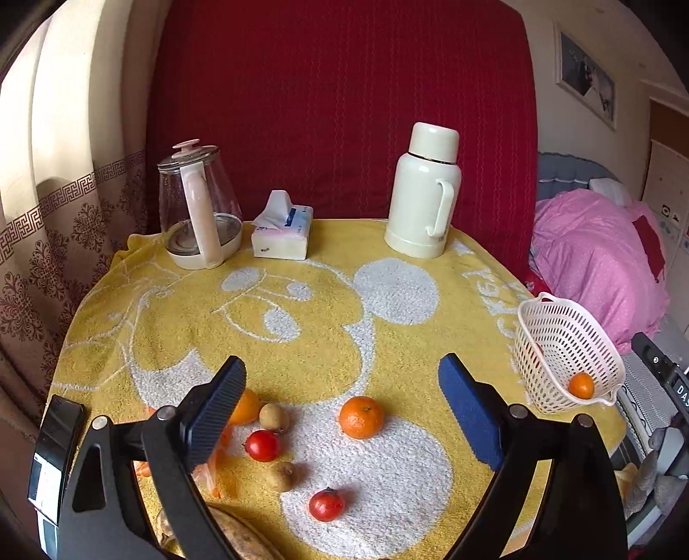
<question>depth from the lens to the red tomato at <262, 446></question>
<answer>~179 millimetres</answer>
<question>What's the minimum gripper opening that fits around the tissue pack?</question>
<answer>~99 millimetres</answer>
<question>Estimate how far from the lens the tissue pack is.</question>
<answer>~430 millimetres</answer>
